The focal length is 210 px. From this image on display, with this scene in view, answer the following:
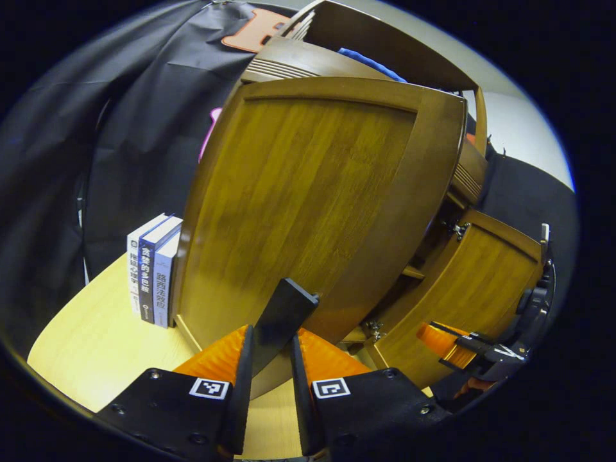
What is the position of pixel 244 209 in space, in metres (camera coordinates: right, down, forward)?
(-0.064, -0.025, 0.199)

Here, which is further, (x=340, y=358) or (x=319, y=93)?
(x=319, y=93)

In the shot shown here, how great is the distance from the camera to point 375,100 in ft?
0.35

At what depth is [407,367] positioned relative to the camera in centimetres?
34.0

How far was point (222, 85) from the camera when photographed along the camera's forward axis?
446 mm

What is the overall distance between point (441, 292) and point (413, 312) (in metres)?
0.09

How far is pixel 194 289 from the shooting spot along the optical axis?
284 mm

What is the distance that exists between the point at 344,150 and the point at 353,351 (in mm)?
633

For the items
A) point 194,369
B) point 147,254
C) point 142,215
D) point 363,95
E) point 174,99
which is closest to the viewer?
point 194,369

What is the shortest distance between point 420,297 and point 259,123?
1.624 feet

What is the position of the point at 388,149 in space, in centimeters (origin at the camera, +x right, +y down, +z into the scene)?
(5.0, -5.3, 10.7)

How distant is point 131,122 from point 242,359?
0.65 metres

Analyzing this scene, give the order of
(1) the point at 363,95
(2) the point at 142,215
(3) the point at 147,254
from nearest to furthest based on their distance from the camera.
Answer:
(1) the point at 363,95 < (3) the point at 147,254 < (2) the point at 142,215

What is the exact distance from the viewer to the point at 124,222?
0.46 metres

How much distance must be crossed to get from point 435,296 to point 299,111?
46.1cm

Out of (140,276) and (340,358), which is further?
(140,276)

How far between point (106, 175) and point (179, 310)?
47.9 cm

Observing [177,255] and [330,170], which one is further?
[177,255]

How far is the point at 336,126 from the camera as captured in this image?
12.9cm

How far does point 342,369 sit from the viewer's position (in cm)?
7.5

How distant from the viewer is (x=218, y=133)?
23.4 centimetres

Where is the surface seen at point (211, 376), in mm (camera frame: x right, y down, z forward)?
(-38, 73, 60)

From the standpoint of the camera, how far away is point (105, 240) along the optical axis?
0.43 m
